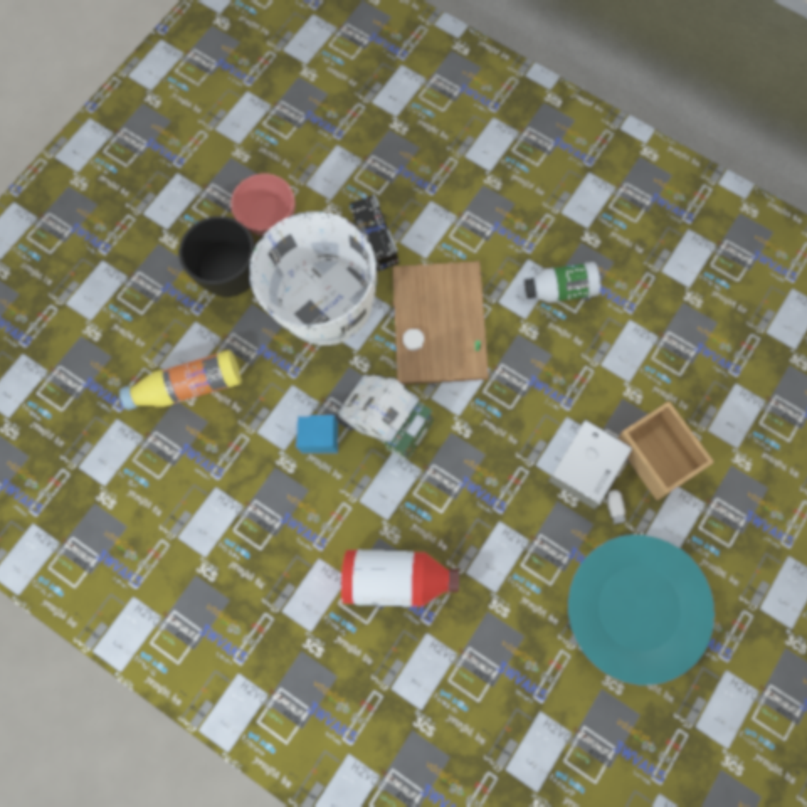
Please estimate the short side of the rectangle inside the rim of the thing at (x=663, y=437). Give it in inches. 3 inches.
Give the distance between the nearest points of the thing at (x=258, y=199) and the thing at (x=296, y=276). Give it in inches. 2 inches.
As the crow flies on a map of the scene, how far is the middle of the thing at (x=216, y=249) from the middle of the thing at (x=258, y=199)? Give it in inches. 4 inches.
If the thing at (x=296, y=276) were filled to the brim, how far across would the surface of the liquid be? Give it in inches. 6 inches.
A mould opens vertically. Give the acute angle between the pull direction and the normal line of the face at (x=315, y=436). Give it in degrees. 1°.
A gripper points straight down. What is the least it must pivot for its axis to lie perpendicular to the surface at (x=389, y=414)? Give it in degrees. 37°.
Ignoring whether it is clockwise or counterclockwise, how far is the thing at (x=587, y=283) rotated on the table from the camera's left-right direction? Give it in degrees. 8°.
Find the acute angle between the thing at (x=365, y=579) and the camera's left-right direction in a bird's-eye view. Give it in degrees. 3°.
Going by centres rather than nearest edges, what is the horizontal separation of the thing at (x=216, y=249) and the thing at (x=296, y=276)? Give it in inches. 6 inches.
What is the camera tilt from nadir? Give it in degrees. 16°.
